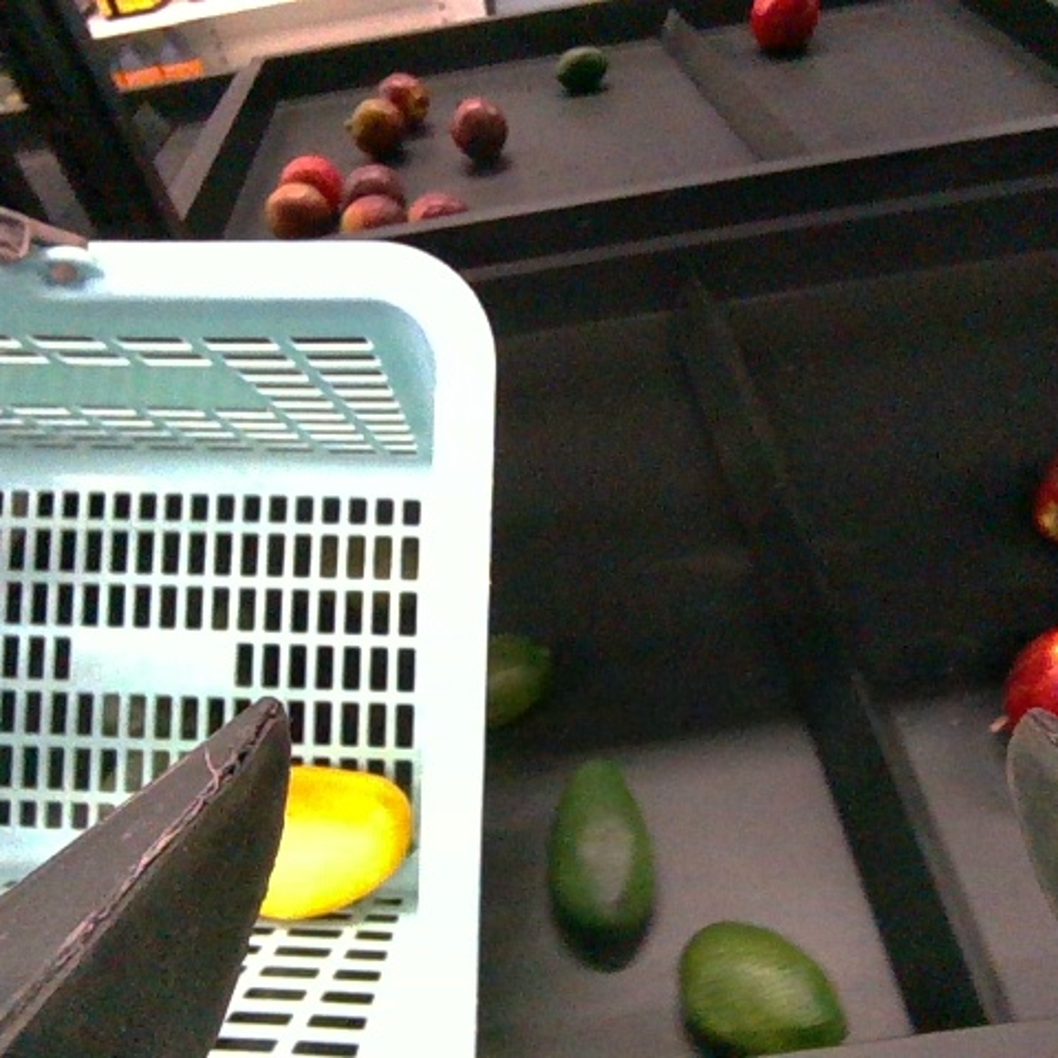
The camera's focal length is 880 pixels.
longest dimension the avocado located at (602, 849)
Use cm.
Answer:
10.1 cm
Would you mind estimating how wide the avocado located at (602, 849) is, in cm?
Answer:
5.9 cm
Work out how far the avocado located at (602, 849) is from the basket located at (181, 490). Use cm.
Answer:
28.9 cm
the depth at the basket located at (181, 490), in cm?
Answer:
44.7 cm
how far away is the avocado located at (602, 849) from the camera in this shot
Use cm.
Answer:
46.9 cm
